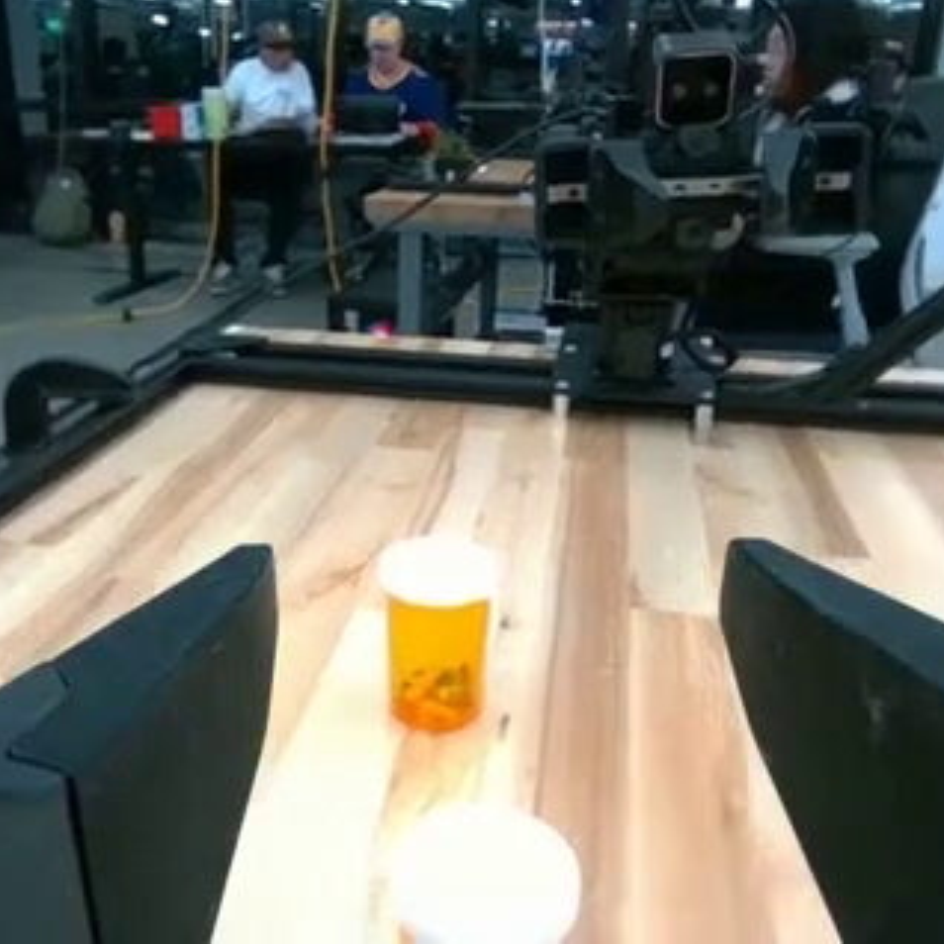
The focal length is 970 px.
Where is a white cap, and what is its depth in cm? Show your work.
Pixel: (485, 868)
Opposite edges: (390, 874), (580, 874)
Size in the image = 580 − 390 = 190 px
Physical size ≈ 4.6 cm
Distance = focal length × physical size / size in the image = 970 × 4.6 / 190 = 23.5 cm
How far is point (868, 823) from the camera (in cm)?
7.8
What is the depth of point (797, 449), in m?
0.70
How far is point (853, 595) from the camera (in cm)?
8.8
